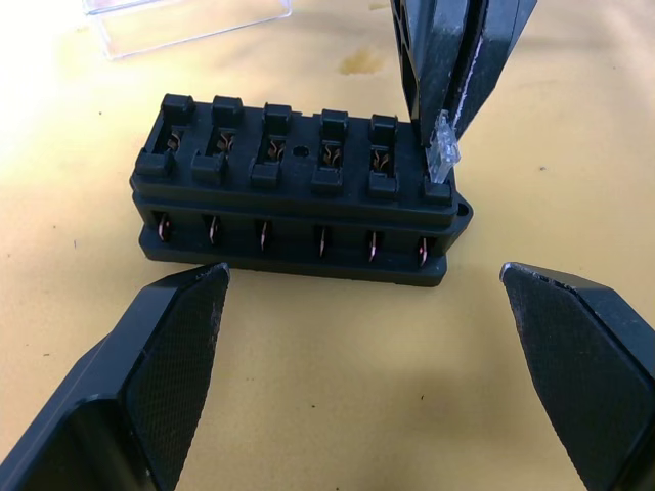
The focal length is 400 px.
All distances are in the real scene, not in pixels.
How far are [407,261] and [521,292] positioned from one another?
3.4 centimetres

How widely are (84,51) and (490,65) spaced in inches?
6.83

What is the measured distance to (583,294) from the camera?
7.4cm

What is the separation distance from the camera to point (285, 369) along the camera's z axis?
11.0 centimetres

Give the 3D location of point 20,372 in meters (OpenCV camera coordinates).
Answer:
(-0.081, 0.035, 0.106)

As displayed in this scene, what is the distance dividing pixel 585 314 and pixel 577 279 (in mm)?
13

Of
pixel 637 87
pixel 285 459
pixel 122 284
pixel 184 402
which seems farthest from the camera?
pixel 637 87

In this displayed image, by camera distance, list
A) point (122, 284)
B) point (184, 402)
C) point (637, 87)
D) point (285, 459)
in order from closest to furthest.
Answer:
point (184, 402) → point (285, 459) → point (122, 284) → point (637, 87)

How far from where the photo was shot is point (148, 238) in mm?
119

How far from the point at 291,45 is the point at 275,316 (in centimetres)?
13.0

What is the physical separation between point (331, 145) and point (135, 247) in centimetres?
7.0

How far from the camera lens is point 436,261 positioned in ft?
0.388

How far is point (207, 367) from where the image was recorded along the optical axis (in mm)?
85

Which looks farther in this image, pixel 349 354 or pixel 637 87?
pixel 637 87

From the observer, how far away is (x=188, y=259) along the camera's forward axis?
122 millimetres

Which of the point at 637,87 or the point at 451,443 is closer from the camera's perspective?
the point at 451,443

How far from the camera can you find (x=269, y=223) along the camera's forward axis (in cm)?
11.4

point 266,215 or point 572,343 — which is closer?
point 572,343

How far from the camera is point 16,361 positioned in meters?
0.107

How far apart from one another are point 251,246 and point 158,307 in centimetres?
5.2

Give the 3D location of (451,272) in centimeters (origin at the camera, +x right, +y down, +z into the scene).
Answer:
(3.9, 1.0, 12.6)

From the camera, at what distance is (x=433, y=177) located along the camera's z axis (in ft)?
0.349

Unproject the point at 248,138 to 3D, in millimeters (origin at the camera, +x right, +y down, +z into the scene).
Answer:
(-23, -30, 117)
